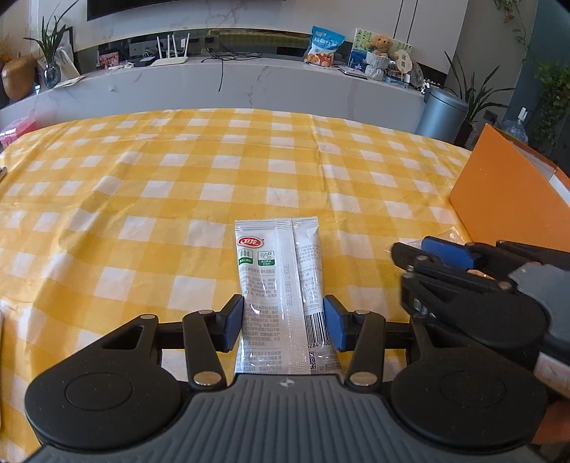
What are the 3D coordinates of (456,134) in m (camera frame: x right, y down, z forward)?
(0.965, -0.589, 1.207)

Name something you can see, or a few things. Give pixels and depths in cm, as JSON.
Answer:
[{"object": "yellow checked tablecloth", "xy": [178, 185], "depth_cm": 24.0}, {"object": "white snack sachet", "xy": [281, 285], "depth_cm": 16.0}, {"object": "pale marble counter", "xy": [249, 86], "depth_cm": 118.4}]

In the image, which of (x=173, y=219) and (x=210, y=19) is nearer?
(x=173, y=219)

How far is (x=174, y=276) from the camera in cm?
17.4

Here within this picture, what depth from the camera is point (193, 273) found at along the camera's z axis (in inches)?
7.01

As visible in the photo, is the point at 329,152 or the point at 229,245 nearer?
the point at 229,245

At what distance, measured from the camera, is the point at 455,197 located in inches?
10.94

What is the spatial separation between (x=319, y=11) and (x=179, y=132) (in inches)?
54.57

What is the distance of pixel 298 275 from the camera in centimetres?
16.5

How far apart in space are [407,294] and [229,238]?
0.14m

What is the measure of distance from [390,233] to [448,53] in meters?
1.82

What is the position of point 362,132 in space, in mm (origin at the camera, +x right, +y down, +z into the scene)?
(121, -168, 387)

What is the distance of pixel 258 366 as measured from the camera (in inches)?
5.04

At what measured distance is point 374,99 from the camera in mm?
1264

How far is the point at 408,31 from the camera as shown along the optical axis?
3.668 feet

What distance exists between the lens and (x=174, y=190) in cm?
23.5

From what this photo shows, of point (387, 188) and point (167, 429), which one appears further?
point (387, 188)

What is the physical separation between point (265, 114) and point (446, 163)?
0.31 meters
